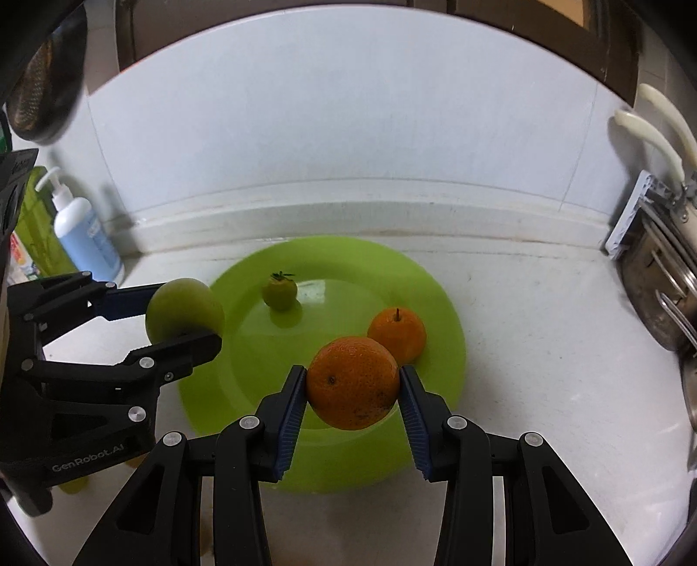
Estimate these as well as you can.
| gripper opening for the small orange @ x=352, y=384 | 1.5 inches. |
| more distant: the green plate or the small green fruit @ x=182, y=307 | The green plate. |
